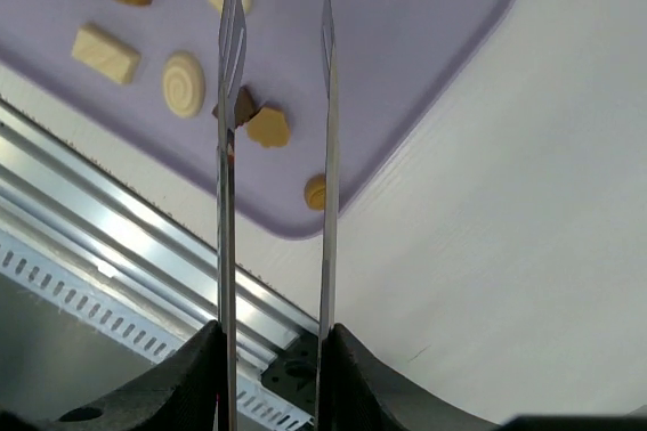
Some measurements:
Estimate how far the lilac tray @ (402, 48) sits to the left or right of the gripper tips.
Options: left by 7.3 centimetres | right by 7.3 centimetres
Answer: right by 7.3 centimetres
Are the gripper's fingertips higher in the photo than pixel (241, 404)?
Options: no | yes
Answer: yes
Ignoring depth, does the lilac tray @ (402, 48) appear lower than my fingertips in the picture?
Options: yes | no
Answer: no
